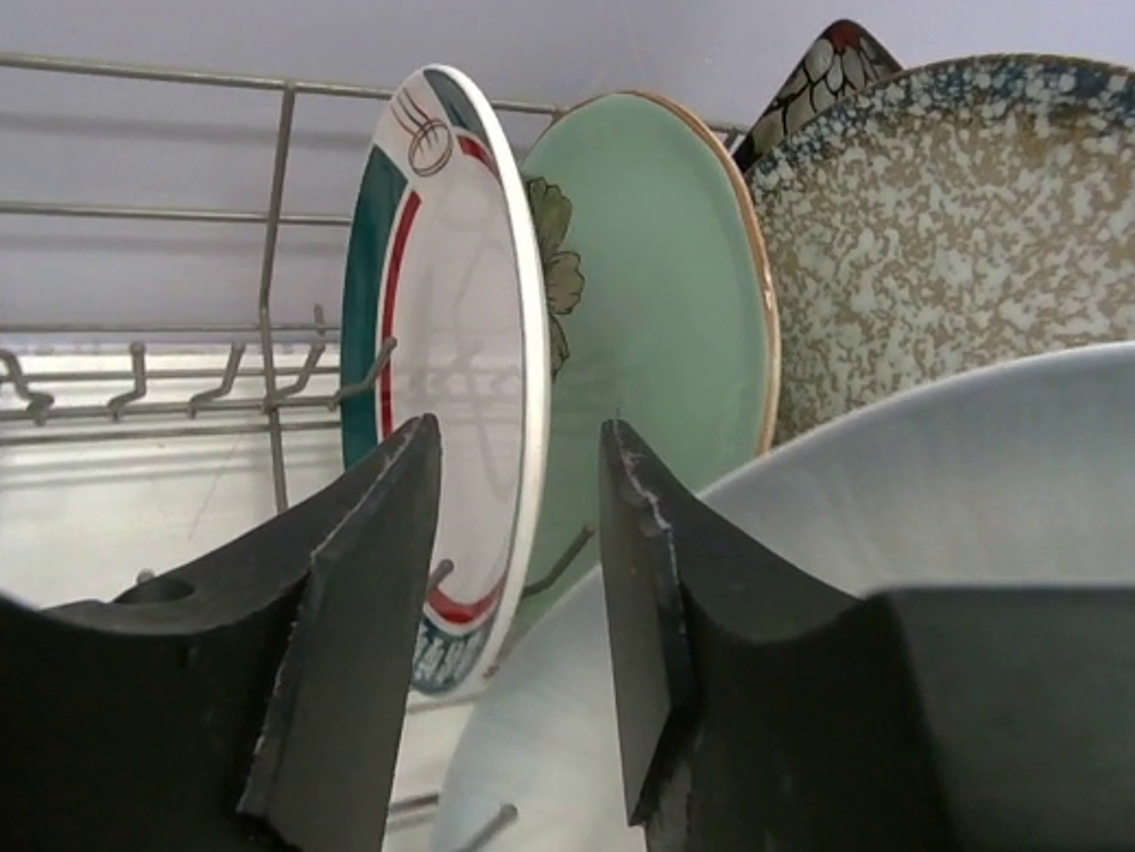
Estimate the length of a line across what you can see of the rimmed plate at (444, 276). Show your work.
Actual span ≈ 18.1 cm
Edges: (445, 66), (445, 695)
Apparent span = 695 - 66 = 629 px
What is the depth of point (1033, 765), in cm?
3.2
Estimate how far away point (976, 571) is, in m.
0.148
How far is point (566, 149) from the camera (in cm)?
33.2
